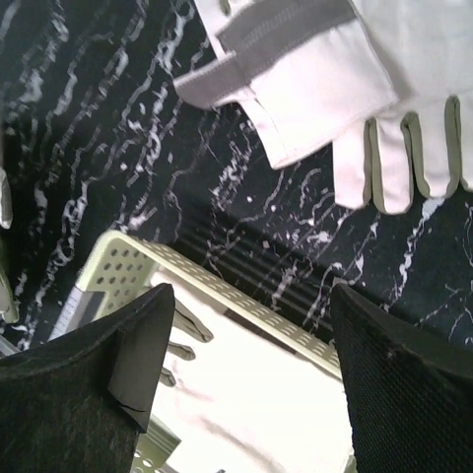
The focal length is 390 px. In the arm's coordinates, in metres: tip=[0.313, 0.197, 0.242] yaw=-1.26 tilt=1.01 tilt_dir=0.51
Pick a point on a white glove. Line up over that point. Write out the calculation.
White glove: pixel (299, 63)
Going straight down, the gripper lands at: (329, 288)
Gap right in the image ≈ -0.019 m
Gap up in the image ≈ 0.208 m
Image right, in the arm's axes = (cos(yaw), sin(yaw)) = (cos(-1.26), sin(-1.26)) = (0.306, -0.952)
Image up, in the arm's axes = (-sin(yaw), cos(yaw)) = (0.952, 0.306)
Move = gap right × image right + gap up × image up = -0.019 × (0.306, -0.952) + 0.208 × (0.952, 0.306) = (0.192, 0.082) m
Target = tip + move = (0.313, 0.197) + (0.192, 0.082) = (0.505, 0.279) m
Length of the move = √(0.192² + 0.082²) = 0.209 m
Already lined up (within 0.02 m)? 0.209 ≥ 0.02, so no
